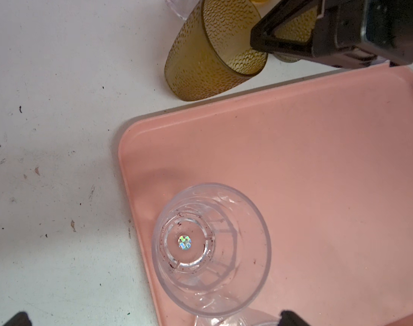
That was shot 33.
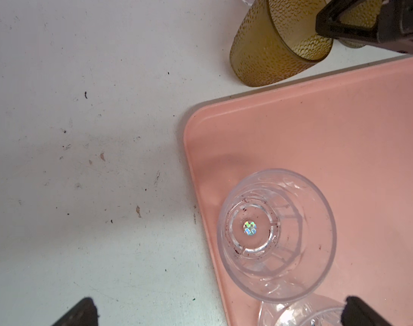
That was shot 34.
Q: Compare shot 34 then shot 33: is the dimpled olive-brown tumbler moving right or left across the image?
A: left
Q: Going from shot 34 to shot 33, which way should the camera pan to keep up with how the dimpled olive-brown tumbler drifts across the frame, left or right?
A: left
